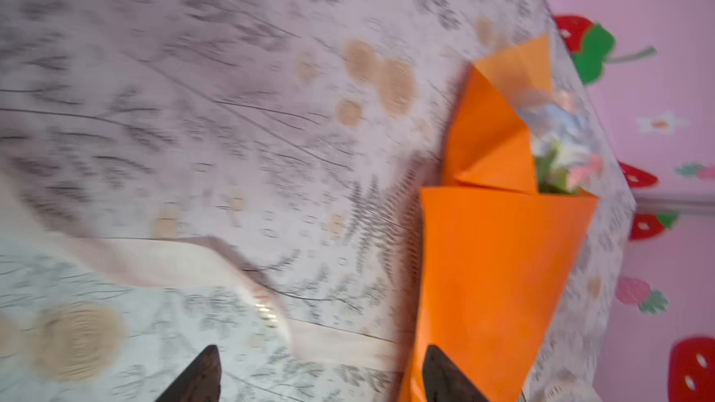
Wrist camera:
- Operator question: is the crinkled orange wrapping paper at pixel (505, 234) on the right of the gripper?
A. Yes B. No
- A. Yes
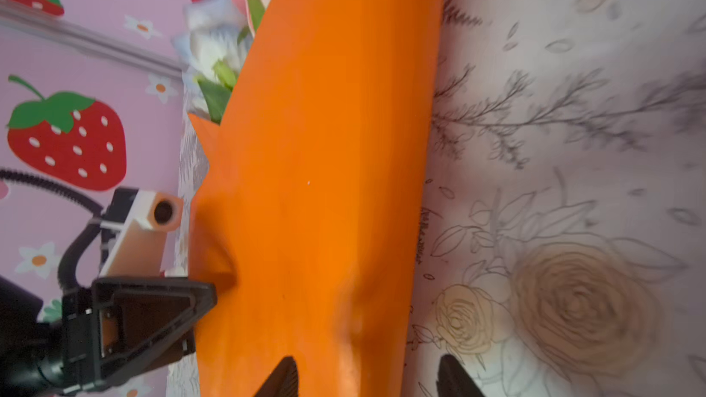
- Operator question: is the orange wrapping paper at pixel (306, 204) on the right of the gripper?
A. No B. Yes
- A. No
